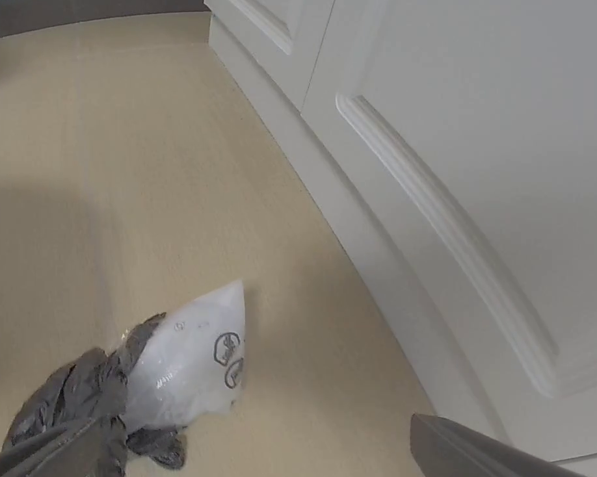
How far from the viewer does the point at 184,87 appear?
513 millimetres

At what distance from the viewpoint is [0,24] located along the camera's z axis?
488 millimetres

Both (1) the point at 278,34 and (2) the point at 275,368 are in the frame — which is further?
(1) the point at 278,34

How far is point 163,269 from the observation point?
317 mm

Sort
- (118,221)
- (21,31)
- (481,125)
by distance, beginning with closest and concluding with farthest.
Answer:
(481,125) < (118,221) < (21,31)

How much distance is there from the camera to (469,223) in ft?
0.736

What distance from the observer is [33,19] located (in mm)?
529

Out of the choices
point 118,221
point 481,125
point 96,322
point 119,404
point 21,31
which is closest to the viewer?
point 119,404

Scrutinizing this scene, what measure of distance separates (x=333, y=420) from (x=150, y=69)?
1.977 ft

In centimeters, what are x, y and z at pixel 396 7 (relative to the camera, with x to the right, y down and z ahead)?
(7.8, -17.2, 22.4)

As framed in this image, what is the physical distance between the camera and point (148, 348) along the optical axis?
203 mm

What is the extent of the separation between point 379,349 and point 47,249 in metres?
0.359

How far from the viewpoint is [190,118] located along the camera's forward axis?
1.532ft

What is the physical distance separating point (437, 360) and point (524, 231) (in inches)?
5.93

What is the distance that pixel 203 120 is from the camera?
471 millimetres

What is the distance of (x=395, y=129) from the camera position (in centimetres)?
26.6

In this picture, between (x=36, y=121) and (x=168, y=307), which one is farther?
(x=36, y=121)

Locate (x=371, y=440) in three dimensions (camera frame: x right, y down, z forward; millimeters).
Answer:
(70, 179, 274)

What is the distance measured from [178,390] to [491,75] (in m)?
0.279

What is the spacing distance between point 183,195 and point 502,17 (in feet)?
1.124

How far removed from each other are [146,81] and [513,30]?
52.6 cm

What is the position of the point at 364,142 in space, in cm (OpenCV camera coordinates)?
(5.9, -8.4, 29.5)

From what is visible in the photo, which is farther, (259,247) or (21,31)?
(21,31)
